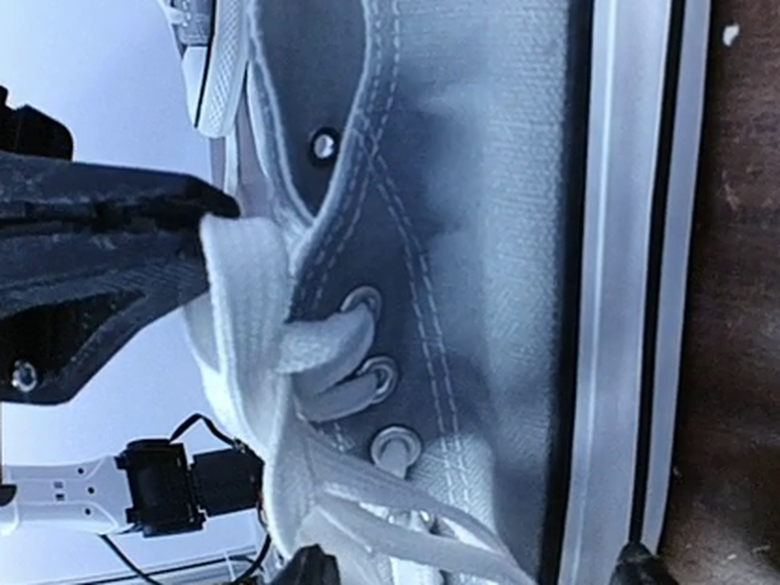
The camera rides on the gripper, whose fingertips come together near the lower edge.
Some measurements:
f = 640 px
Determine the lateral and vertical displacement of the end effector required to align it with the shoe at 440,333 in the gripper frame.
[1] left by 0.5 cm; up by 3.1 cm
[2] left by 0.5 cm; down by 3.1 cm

[1] left by 0.5 cm; up by 3.1 cm

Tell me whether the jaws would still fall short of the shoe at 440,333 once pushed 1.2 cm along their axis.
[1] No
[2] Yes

[2] Yes

